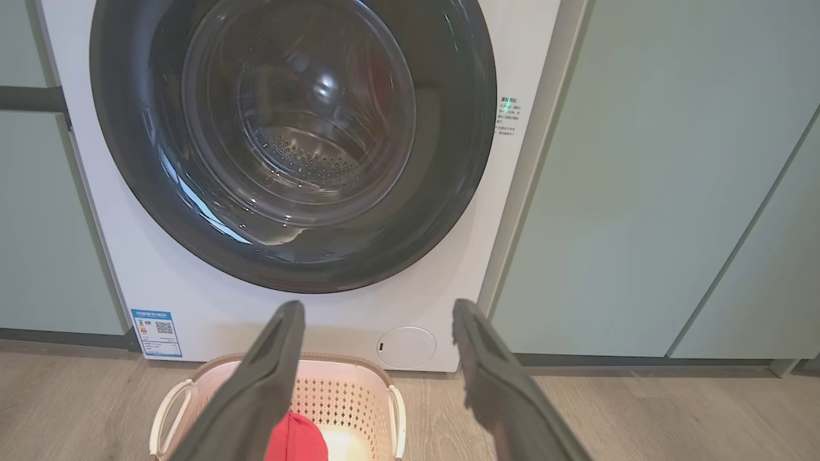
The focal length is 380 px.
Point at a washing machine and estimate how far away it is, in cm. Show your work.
Position in the image: (297, 128)
Opposite edges: (86, 185), (509, 185)
Apparent span = 509 - 86 = 423 px
Real span ≈ 59.0 cm
Distance from the camera = focal length × real span / apparent span = 380 × 59.0 / 423 = 53.0 cm
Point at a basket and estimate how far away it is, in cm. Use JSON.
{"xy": [345, 394], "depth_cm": 60.8}
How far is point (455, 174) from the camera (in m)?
0.494
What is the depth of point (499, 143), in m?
0.508
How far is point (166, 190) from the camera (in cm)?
50.1
